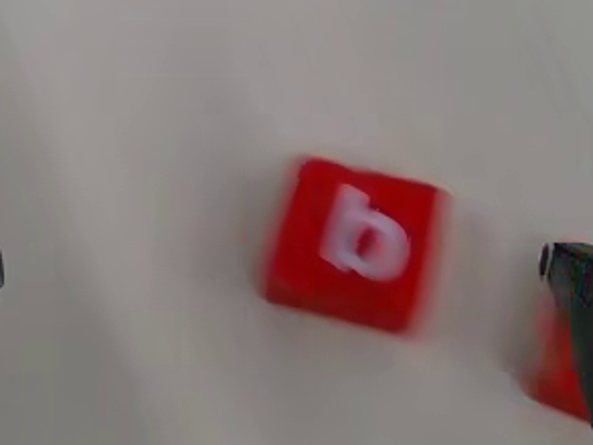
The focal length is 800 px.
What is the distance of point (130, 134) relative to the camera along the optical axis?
177mm

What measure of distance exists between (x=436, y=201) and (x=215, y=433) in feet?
0.204

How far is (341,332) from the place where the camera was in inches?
6.01

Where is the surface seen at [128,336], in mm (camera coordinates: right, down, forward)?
(-32, 21, 148)

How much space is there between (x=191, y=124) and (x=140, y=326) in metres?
0.052

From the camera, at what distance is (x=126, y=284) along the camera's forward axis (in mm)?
155

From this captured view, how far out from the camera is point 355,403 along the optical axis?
14.5 centimetres

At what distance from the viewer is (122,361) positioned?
145 mm

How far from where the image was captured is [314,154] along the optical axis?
176 millimetres

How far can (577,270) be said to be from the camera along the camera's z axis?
0.332 feet

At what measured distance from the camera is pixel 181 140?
177mm

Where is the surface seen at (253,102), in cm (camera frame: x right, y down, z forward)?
(-1.0, -2.8, 18.5)

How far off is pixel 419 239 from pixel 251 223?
0.034m

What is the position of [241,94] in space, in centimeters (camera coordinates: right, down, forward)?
(-1.3, -3.0, 18.6)

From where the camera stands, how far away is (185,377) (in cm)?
14.5
